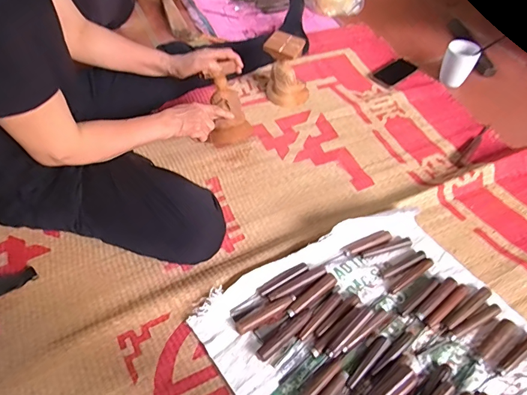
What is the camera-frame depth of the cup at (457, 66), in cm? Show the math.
Edges: (469, 40), (446, 86)
Physical size across the line of sight: about 14.7 cm
Size in the image = sqrt((469 - 446)^2 + (86 - 40)^2) = 51 px
Focal length: about 400 px
Distance = focal length * physical size / size in the image = 400 * 14.7 / 51 = 115.3 cm
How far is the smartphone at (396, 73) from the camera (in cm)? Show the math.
Edges: (377, 83), (410, 62)
Physical size across the line of sight: about 11.4 cm
Size in the image = sqrt((410 - 377)^2 + (83 - 62)^2) = 39 px
Distance = focal length * physical size / size in the image = 400 * 11.4 / 39 = 116.9 cm
